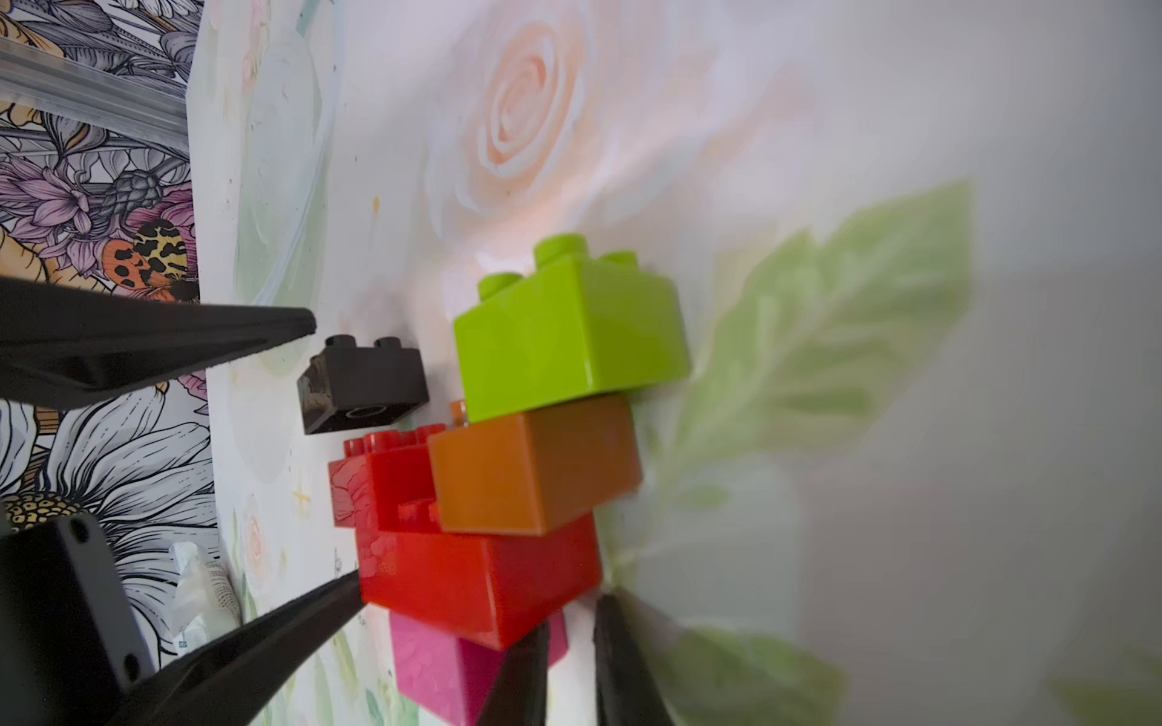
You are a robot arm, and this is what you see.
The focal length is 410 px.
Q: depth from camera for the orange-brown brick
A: The depth is 7.8 centimeters.
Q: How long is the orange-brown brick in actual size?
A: Looks like 4.6 centimeters.
